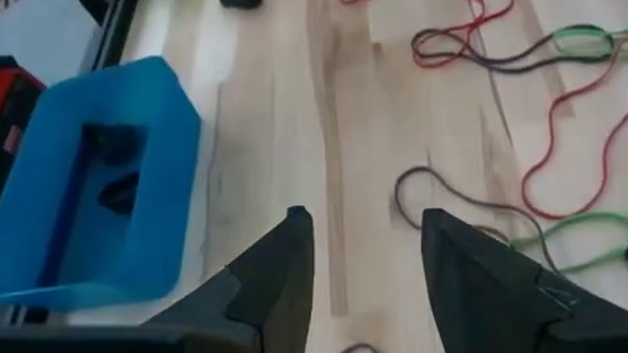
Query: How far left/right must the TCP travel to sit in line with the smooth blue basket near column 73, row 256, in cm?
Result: Left by 21.6 cm
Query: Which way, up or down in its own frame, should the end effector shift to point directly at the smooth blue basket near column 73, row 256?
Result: Down
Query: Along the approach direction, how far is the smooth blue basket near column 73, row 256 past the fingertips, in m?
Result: 0.225 m
